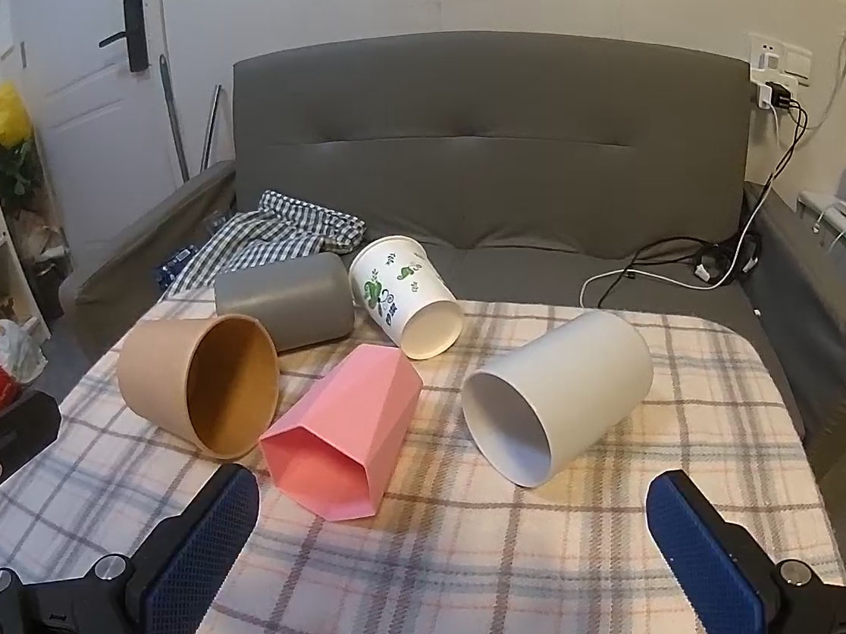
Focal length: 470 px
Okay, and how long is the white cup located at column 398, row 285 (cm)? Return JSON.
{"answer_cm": 10.0}
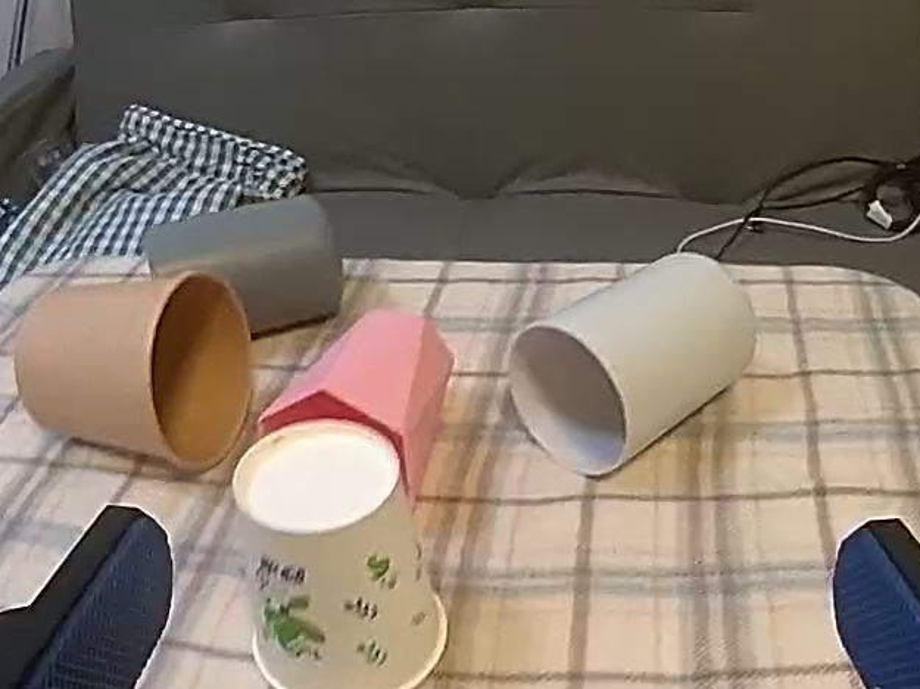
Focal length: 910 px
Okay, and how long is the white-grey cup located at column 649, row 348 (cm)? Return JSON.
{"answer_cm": 11.5}
